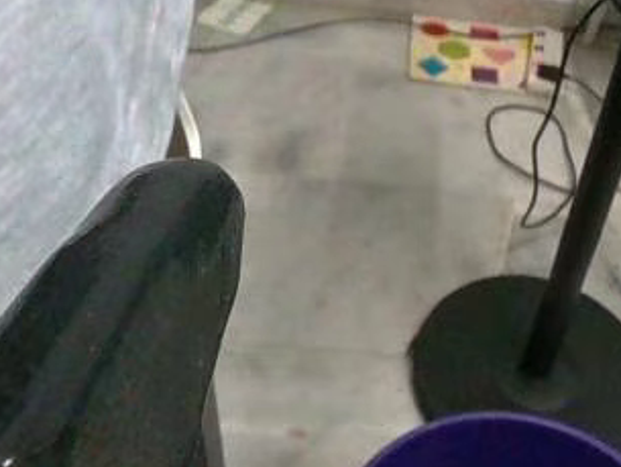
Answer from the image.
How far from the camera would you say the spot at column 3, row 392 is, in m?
The depth is 0.064 m.
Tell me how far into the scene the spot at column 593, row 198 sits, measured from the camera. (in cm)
About 74.5 cm.
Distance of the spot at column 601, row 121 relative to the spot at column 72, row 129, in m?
~0.537 m
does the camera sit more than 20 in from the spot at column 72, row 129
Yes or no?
no
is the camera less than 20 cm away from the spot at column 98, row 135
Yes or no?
no
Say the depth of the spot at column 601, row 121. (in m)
I'd estimate 0.689 m.
